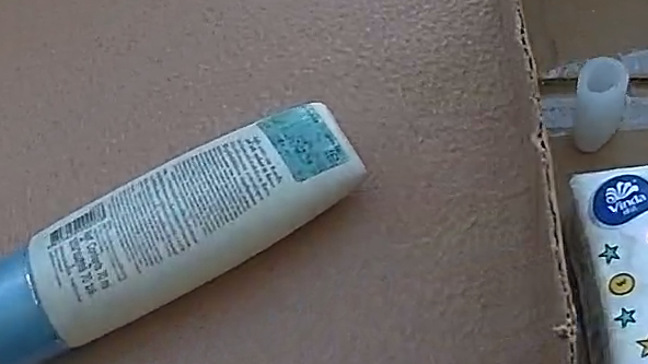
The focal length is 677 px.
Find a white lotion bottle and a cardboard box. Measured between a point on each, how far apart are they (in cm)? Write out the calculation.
White lotion bottle: pixel (165, 235), depth ≈ 21.3 cm
Cardboard box: pixel (527, 92), depth ≈ 15.6 cm
Difference across the image ≈ 10.2 cm
Depth difference = 21.3 - 15.6 = 5.7 cm
Total distance = √(difference across the image² + depth difference²) = √(10.2² + 5.7²) = 11.7 cm
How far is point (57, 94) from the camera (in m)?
0.296
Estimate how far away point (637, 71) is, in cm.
20.3
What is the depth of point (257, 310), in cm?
22.1
